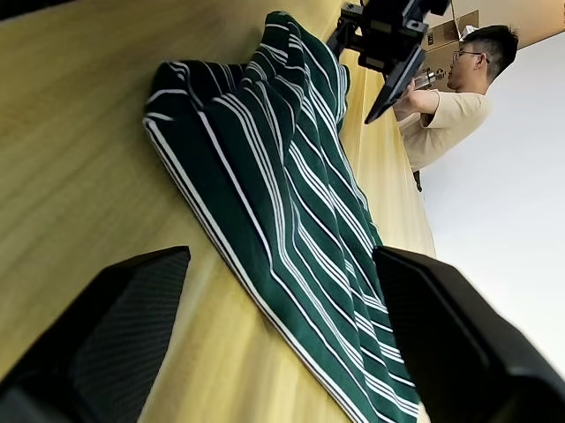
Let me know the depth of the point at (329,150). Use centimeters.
26.1 centimeters.
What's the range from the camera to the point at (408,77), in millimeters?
Close to 274 millimeters.
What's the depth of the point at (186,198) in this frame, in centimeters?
The depth is 13.4 centimeters.
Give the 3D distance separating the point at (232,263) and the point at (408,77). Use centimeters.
26.5 centimeters
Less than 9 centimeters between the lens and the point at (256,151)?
no
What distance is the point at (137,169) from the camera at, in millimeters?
I'd estimate 122 millimeters.
